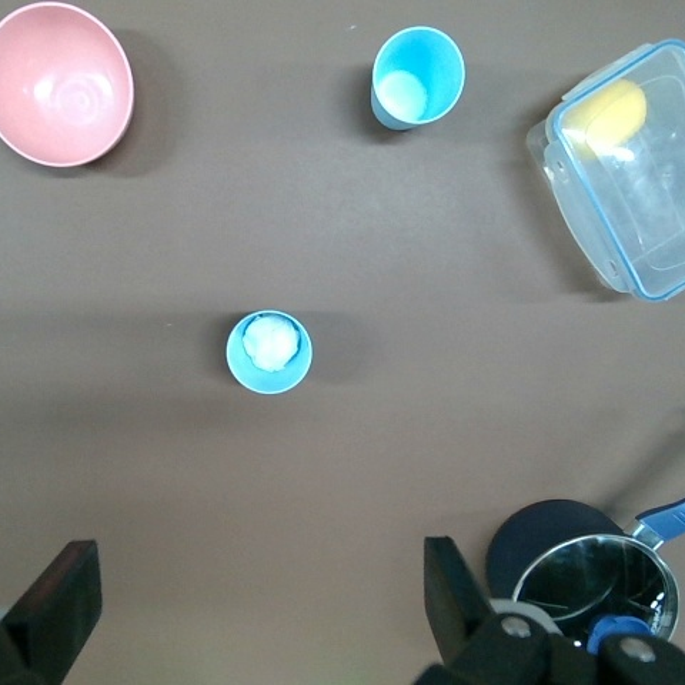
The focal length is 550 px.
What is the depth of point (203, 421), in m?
0.589
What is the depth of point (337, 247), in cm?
55.8
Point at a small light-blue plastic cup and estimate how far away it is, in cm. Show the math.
Pixel: (418, 67)
Edges: (373, 77), (464, 77)
Size in pixels = 464 − 373 = 91 px
Physical size ≈ 8.4 cm
Distance from the camera = focal length × physical size ÷ size in pixels = 550 × 8.4 ÷ 91 = 50.8 cm
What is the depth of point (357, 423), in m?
0.592
